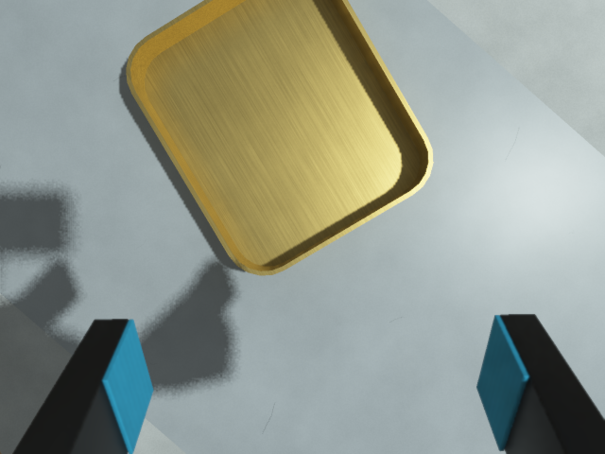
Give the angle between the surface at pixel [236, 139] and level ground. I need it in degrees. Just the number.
0
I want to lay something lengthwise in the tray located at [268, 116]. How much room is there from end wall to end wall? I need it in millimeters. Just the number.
138
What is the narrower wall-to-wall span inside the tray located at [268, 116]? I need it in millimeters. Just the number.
117
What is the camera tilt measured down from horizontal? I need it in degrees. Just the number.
87
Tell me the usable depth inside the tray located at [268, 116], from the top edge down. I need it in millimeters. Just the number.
21
